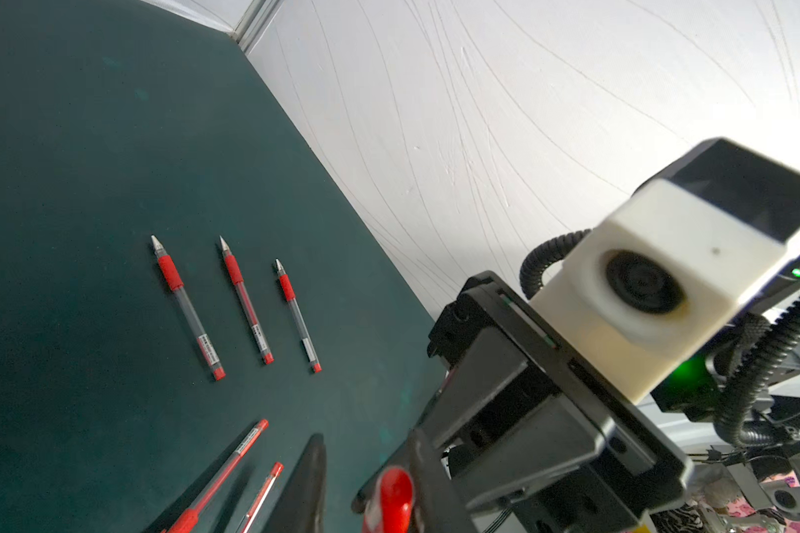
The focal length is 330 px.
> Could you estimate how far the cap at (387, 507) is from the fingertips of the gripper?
Roughly 0.014 m.
